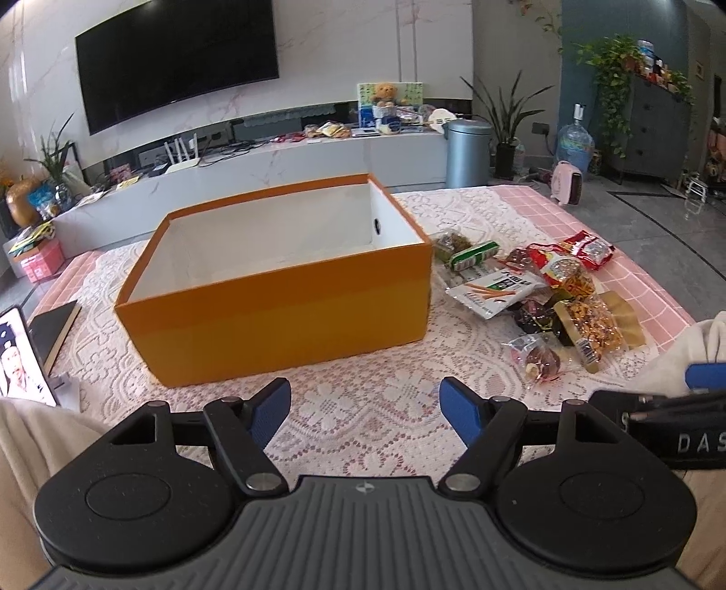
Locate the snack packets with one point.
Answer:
[545, 290]

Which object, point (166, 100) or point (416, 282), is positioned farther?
point (166, 100)

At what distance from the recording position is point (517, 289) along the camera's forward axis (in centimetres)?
36.7

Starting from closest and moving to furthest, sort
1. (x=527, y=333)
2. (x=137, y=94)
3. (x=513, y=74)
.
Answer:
(x=527, y=333), (x=137, y=94), (x=513, y=74)

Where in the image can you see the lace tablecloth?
(363, 417)

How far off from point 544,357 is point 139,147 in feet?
7.274

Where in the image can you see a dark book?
(51,331)

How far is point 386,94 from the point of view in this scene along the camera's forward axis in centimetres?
167.7

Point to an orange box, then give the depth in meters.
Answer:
(282,313), 0.291 meters

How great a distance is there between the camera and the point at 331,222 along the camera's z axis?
0.469m

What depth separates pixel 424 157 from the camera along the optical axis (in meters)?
1.749

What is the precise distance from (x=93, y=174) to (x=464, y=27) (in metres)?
2.519

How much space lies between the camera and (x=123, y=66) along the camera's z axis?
1139 mm

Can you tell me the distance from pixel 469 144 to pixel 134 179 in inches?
74.23

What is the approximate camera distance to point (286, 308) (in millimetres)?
289

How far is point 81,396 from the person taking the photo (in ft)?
0.976

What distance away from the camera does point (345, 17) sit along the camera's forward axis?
4.495 ft

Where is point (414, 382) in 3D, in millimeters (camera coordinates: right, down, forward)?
(48, 74, 311)

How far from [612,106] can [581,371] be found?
107.10 inches

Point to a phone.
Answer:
(23, 359)

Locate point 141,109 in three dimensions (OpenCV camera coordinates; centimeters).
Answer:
(-123.5, -108.2, 134.6)

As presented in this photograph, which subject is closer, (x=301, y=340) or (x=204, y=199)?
(x=301, y=340)
